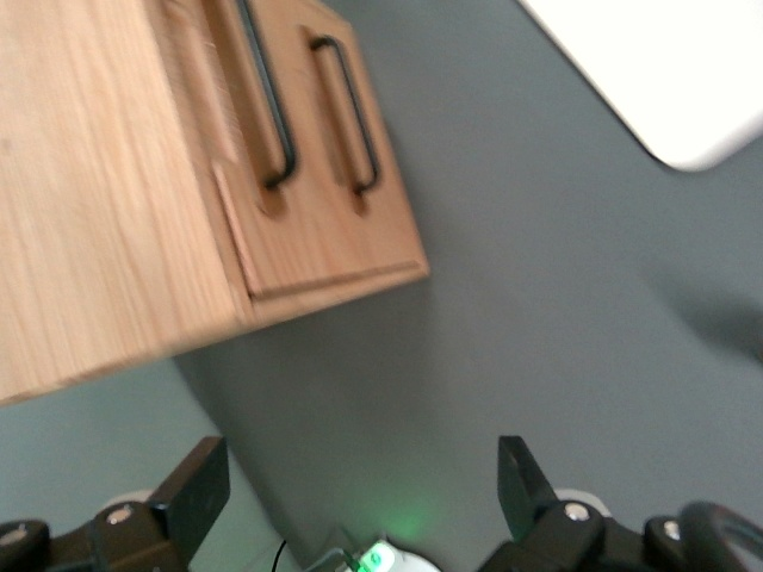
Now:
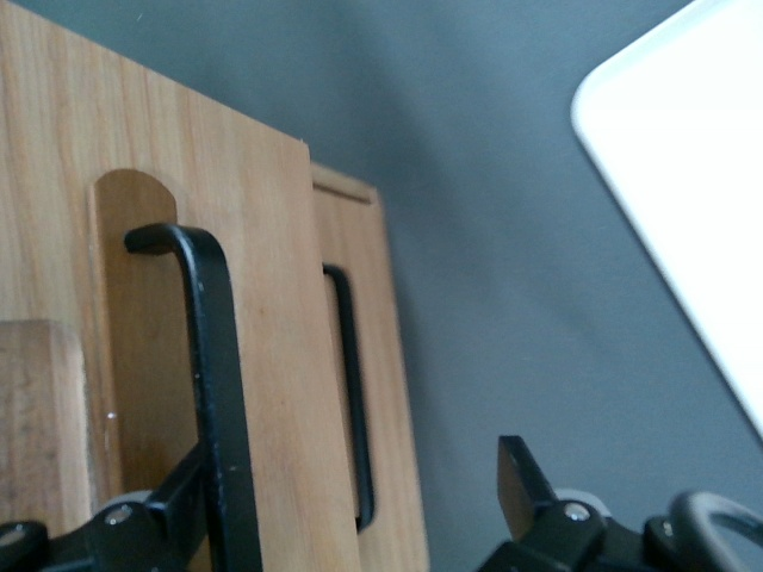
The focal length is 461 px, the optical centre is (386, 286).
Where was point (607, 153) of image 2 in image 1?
out of view
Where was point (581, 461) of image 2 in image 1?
[514, 169]
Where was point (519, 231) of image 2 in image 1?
[453, 29]
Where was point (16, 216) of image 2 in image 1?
out of view
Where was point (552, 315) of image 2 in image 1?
[482, 78]
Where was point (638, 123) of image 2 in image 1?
out of view
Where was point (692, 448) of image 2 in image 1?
[576, 134]
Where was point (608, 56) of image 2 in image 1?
out of view
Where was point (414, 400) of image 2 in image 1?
[403, 169]
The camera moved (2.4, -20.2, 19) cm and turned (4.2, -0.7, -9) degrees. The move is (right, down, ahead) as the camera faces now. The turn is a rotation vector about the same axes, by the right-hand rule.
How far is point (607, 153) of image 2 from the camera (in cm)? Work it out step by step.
Same point in image 1: out of view, so can't triangulate
Estimated depth ~ 32.8 cm
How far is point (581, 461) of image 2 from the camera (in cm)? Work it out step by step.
Same point in image 1: (514, 169)
Lens distortion: small
With the camera's turn undone = (514, 169) rotated by (-4.2, 0.7, 9) degrees = (532, 225)
Disparity in y = 225 - 461 = -236 px
Pixels from centre = 225 - 286 = -61 px
Depth = (focal length * move down - pixels from centre * move ahead) / disparity = (461 * (-20.2) - (-61) * 19) / (-236) = (-9312.2 - (-1159)) / (-236) = -8153.2 / (-236) = 34.5 cm
